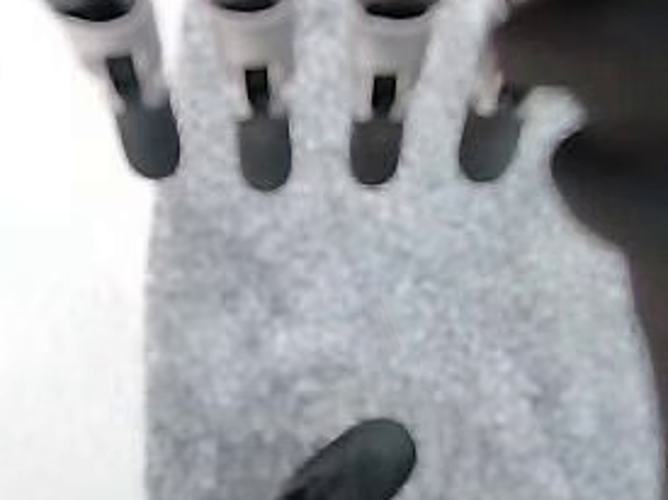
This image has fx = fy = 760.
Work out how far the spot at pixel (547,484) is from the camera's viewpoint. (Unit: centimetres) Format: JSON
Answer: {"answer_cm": 60.6}
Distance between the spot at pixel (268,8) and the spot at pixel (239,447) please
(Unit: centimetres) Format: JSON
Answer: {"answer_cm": 54.3}
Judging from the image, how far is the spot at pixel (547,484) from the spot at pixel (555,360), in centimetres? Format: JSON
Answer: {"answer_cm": 10.4}
